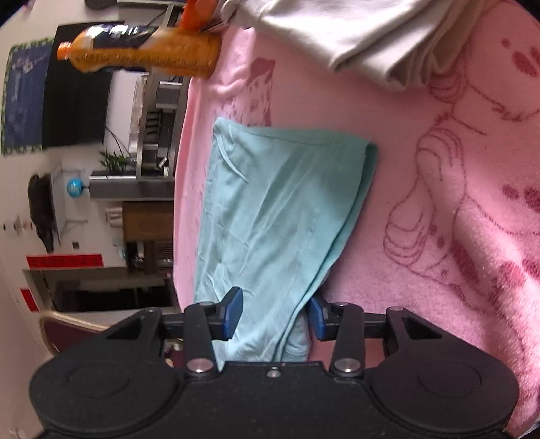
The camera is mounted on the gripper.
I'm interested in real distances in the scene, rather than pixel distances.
Operator: Based on this photo, what's the distance between the spot at (303,348) and the spot at (330,294)? Reply in plain English.
Robot: ~4.5 cm
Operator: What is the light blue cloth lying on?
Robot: The pink patterned fabric.
Operator: Given 3.4 cm, is the folded white cloth seen at (371,37) nearer the camera than that?
Robot: no
Operator: How far is the spot at (139,269) from me, looking through this camera? Reply in plain English.
Robot: The camera is 244.3 cm from the spot at (139,269).
Operator: What's the straight distance from the spot at (211,55) over to the folded white cloth seen at (371,37)? Reply in plain English.
Robot: The distance is about 36.8 cm.
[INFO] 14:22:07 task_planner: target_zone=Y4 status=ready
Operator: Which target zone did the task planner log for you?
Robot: The logged target zone is Y4.
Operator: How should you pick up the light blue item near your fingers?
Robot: Pinch the folded layers together gently and lift slowly so it doesn't unfold.
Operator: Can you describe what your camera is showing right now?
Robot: My black gripper is at a light blue folded cloth on a pink patterned fabric, with another folded cloth and an orange bottle-like object nearby and a room in the background.
